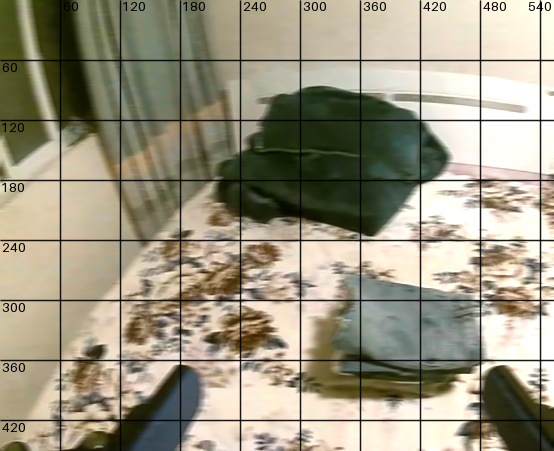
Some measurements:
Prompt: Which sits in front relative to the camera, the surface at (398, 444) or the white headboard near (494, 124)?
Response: The surface at (398, 444).

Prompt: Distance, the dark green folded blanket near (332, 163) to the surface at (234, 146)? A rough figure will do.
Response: 0.9 m.

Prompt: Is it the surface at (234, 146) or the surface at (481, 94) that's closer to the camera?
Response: The surface at (481, 94).

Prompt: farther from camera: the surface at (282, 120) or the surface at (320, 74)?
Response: The surface at (320, 74).

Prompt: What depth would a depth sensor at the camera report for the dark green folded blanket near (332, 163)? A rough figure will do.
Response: 1.3 m.

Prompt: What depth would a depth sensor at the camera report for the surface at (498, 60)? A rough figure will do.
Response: 1.3 m.

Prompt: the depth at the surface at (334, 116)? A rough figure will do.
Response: 1.4 m.

